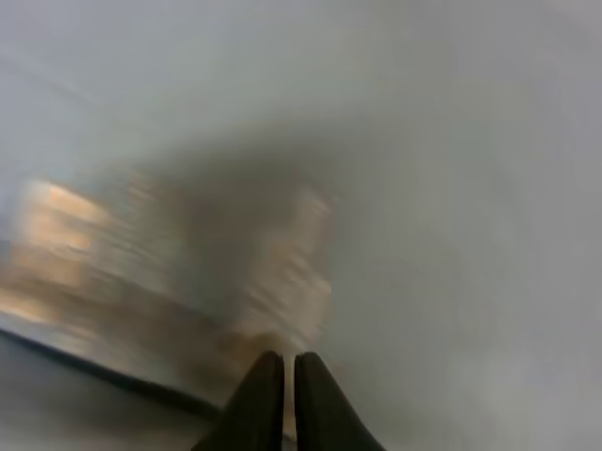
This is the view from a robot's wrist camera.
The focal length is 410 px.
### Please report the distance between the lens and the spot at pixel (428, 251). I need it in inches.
about 5.1 in

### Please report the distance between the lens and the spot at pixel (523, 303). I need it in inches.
about 5.4 in

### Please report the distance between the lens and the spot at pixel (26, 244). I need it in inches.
about 4.1 in

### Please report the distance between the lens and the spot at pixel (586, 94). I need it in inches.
about 5.6 in

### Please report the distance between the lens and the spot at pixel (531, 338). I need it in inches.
about 5.4 in

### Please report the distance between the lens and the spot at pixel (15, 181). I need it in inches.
about 4.1 in

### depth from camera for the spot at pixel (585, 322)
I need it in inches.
about 5.6 in

